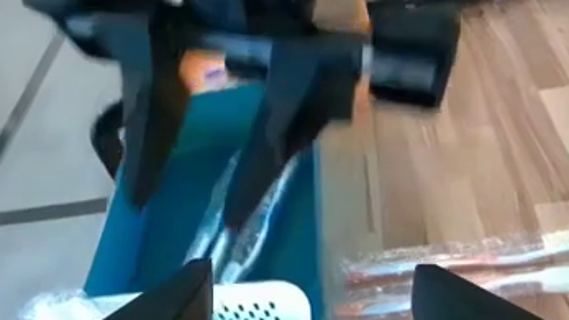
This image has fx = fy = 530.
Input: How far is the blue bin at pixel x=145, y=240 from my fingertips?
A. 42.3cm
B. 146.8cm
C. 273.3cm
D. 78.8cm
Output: A
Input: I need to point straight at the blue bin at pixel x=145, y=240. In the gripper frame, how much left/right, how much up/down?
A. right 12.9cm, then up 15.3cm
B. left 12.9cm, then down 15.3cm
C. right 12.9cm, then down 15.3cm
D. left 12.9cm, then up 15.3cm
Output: B
